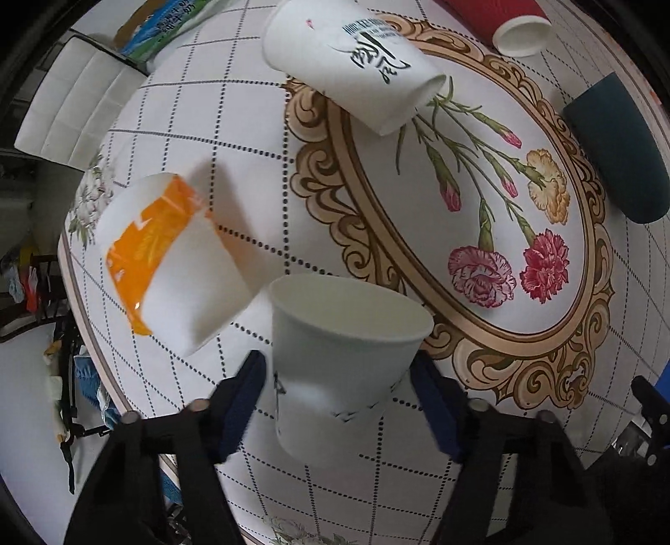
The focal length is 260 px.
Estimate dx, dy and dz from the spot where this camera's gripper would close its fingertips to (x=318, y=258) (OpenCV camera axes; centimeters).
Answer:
(-1.2, -5.2, 3.4)

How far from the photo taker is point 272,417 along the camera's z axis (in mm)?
187

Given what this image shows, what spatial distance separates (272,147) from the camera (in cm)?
16.1

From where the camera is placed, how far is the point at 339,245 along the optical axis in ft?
0.528

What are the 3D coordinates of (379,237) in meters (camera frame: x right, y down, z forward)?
(0.026, -0.029, 0.156)

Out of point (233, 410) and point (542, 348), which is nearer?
point (233, 410)

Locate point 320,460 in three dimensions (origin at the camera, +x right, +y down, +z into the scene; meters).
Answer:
(-0.009, 0.096, 0.116)

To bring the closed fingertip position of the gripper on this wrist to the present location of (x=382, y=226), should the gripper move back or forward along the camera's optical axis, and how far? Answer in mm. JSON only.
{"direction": "forward", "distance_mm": 24}

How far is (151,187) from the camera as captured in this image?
11.9 cm

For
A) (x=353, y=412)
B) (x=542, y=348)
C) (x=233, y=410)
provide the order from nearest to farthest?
1. (x=233, y=410)
2. (x=353, y=412)
3. (x=542, y=348)

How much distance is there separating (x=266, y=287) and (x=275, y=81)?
164 mm

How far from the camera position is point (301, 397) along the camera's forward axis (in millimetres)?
100

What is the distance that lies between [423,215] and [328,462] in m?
0.157

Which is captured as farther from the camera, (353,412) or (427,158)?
(427,158)

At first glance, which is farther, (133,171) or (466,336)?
(133,171)

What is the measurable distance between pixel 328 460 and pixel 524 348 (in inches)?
5.96

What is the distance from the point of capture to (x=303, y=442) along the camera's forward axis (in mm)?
112

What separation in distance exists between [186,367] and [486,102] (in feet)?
1.080

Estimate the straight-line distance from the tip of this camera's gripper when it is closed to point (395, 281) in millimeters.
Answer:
58

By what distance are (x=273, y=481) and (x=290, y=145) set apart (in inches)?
11.93

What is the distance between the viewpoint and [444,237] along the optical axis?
15.0 centimetres

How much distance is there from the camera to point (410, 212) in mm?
151

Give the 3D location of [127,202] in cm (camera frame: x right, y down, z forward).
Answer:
(-12.7, -5.0, 11.1)

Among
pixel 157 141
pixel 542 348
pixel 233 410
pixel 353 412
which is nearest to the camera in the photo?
pixel 233 410

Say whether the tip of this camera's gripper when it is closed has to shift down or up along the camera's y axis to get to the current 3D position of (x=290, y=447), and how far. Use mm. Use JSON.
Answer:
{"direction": "down", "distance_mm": 54}

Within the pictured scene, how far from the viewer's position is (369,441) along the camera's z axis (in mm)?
175

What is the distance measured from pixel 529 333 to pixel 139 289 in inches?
9.98
